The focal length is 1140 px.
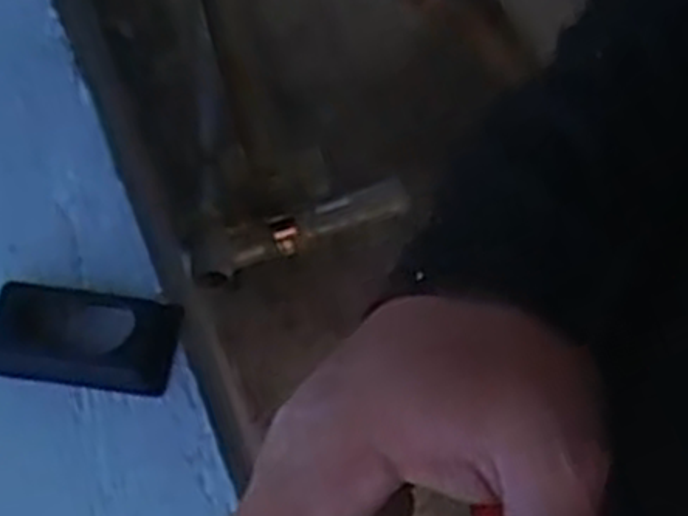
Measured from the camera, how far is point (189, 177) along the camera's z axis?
4.869ft

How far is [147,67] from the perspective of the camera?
1726 mm

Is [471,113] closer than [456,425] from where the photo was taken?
No

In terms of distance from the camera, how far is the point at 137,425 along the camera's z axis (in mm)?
506

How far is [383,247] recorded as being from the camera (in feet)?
4.938

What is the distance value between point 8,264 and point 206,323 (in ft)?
2.791

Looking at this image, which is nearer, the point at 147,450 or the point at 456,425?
the point at 456,425

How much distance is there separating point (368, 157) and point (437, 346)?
4.421 feet

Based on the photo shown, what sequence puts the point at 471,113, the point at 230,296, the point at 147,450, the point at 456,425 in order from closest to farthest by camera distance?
1. the point at 456,425
2. the point at 147,450
3. the point at 230,296
4. the point at 471,113

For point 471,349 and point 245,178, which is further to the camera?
point 245,178

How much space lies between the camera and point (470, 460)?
27.5cm

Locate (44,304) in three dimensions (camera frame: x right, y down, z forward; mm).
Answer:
(-130, 21, 521)

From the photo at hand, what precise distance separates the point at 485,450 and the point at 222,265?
1.184m

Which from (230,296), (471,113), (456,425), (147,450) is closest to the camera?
(456,425)

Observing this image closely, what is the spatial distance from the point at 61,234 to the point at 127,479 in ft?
0.402

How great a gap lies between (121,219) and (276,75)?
1.301 meters

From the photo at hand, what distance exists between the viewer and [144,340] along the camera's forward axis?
20.11 inches

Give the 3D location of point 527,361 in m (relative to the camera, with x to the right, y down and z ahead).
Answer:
(0.046, 0.026, 0.284)

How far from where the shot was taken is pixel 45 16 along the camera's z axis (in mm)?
611

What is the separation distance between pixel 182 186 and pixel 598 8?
3.696ft

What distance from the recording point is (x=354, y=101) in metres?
1.656

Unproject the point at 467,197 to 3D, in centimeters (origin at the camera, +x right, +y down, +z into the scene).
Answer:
(3.5, -1.7, 32.4)

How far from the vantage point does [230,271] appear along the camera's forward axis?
1443 mm
